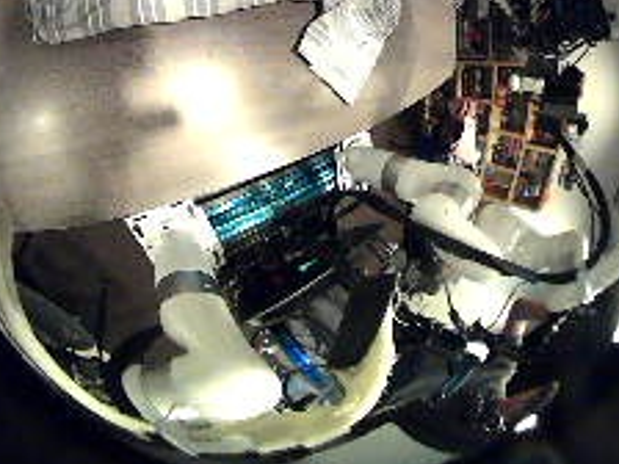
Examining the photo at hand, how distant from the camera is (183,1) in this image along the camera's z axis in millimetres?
97

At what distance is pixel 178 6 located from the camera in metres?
0.099

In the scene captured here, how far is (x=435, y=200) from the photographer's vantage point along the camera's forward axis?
313mm

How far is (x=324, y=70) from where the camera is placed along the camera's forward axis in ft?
0.835

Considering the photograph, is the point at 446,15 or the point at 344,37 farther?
the point at 446,15

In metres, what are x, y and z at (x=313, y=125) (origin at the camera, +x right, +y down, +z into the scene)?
(0.007, -0.166, 0.308)

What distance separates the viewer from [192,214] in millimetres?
363

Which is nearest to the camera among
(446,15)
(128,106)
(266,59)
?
(128,106)

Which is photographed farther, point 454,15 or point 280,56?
point 454,15

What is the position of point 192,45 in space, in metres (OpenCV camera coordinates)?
(-0.141, -0.186, 0.147)

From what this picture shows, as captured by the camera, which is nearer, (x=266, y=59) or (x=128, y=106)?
(x=128, y=106)

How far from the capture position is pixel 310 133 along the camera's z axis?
0.315 metres

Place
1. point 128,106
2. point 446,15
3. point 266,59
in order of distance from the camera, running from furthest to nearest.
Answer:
point 446,15 > point 266,59 > point 128,106

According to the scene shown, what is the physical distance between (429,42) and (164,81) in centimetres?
67.8

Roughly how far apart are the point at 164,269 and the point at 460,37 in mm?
2623

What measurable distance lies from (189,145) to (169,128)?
3.2cm

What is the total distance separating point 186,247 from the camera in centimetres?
33.5

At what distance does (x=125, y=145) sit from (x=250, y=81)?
0.577 feet

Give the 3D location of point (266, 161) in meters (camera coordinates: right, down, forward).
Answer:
(-0.064, -0.099, 0.299)

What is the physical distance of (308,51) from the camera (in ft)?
0.684

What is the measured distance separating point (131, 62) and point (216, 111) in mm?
120

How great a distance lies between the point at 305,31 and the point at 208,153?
0.715ft

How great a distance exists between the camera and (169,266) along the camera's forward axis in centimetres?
29.4
